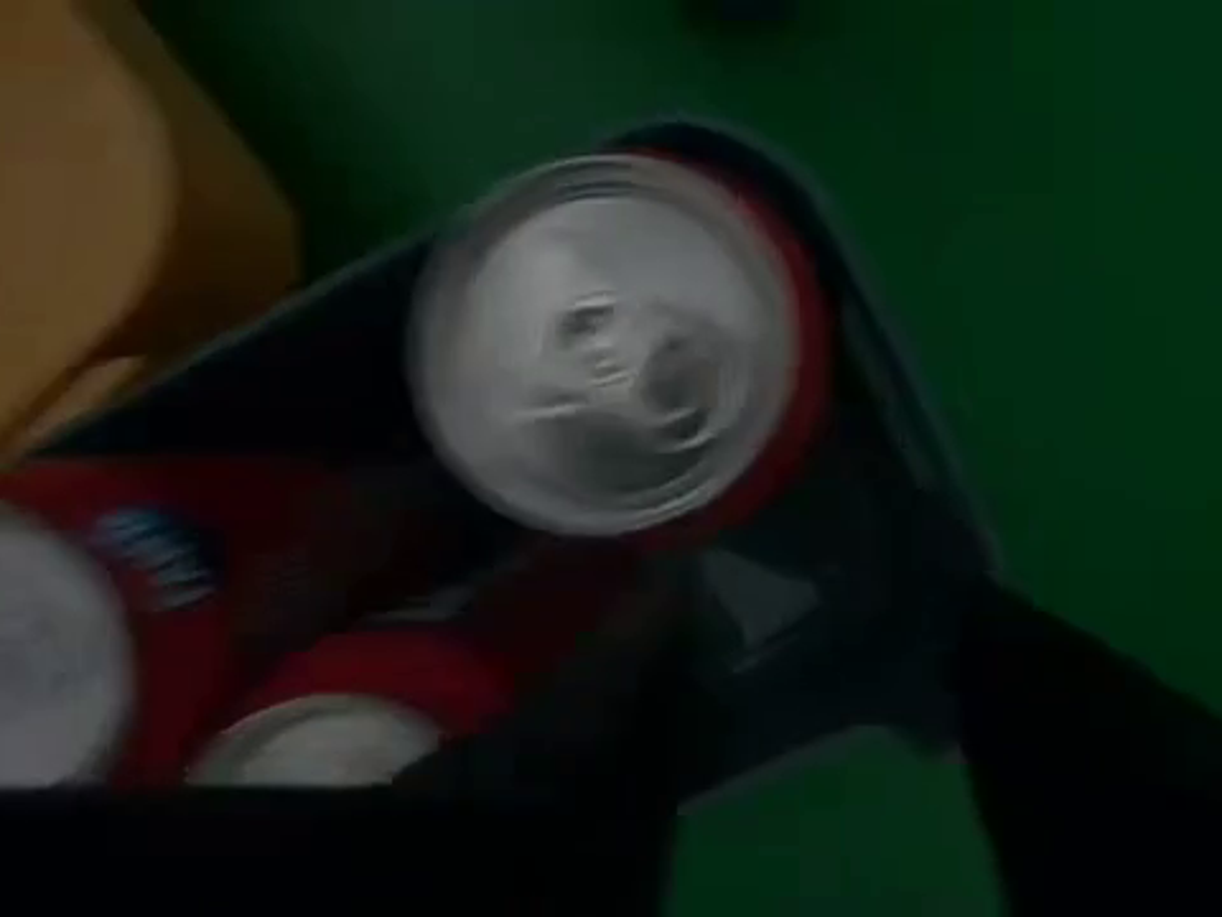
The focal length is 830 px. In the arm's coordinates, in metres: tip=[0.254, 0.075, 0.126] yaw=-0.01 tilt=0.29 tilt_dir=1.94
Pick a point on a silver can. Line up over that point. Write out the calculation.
Silver can: pixel (607, 296)
Going straight down, the gripper lands at: (805, 483)
Error right in the image ≈ -0.029 m
Error up in the image ≈ 0.042 m
Image right, in the arm's axes = (cos(yaw), sin(yaw)) = (cos(-0.01), sin(-0.01)) = (1.000, -0.010)
Image up, in the arm's axes = (-sin(yaw), cos(yaw)) = (0.010, 1.000)
Move = error right * image right + error up * image up = -0.029 * (1.000, -0.010) + 0.042 * (0.010, 1.000) = (-0.029, 0.042) m
New position = tip + move = (0.254, 0.075) + (-0.029, 0.042) = (0.225, 0.117) m
Distance to move = sqrt((-0.029)^2 + 0.042^2) = 0.051 m
Lined up before the move (within 0.02 m)? 0.051 >= 0.02, so no
